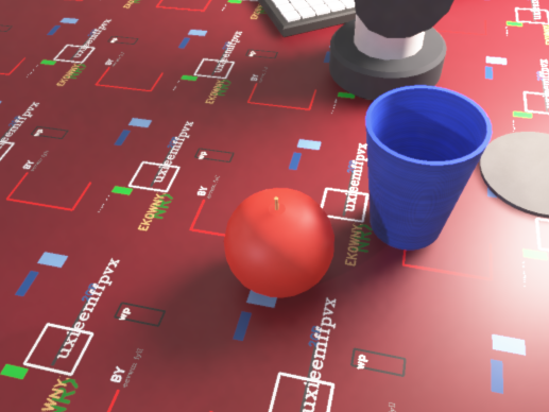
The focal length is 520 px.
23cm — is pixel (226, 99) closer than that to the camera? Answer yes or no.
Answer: No
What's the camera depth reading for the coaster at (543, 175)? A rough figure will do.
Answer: The depth is 44cm.
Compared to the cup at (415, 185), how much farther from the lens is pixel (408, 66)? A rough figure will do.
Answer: It's 17cm farther away.
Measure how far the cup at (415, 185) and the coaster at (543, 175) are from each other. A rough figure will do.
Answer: That's roughly 17cm.
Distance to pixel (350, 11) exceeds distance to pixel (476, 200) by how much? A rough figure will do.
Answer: Pixel (350, 11) is farther by 19cm.
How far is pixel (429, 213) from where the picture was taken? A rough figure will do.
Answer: 36cm from the camera.
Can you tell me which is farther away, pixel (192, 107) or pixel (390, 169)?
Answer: I think pixel (192, 107).
